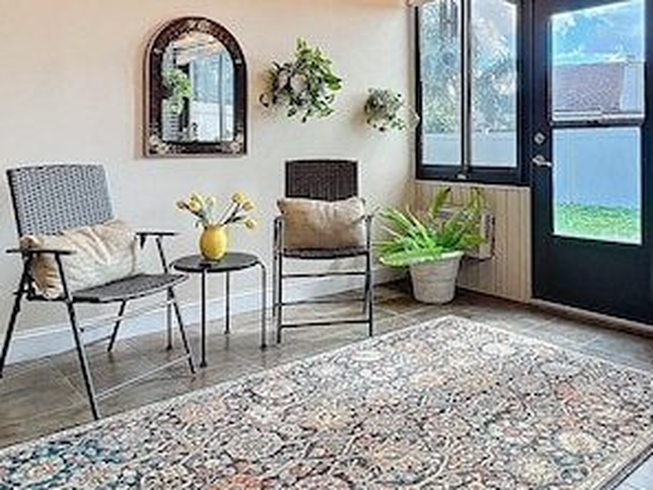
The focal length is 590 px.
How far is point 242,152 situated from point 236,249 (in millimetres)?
615

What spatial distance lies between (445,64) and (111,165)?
2.43 m

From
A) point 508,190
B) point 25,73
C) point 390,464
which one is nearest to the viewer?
point 390,464

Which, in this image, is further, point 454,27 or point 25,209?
point 454,27

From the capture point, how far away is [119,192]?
3.49 m

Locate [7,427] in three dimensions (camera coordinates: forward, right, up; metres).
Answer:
(2.62, -1.17, -0.65)

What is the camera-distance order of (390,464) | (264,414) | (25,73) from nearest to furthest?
1. (390,464)
2. (264,414)
3. (25,73)

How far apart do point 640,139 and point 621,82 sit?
1.21 ft

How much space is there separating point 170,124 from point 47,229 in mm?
923

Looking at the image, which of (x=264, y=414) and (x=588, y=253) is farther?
(x=588, y=253)

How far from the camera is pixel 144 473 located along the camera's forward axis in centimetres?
219

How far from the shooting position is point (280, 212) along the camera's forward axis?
3650 mm

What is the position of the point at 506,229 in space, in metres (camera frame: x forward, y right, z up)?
(4.00, 1.28, 0.12)

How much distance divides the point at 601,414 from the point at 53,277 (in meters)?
2.33

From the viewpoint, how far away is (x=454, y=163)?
435cm

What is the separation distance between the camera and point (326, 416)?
2479 millimetres

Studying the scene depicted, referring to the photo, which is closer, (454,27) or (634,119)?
(634,119)

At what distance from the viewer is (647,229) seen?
3.20 metres

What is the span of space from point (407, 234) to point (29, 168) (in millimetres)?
2382

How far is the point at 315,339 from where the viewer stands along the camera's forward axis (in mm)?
3428

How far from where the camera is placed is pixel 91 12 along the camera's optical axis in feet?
10.5

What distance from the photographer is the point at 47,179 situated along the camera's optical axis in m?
3.01

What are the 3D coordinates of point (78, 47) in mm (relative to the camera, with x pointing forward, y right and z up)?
(3210, -1284, 1076)
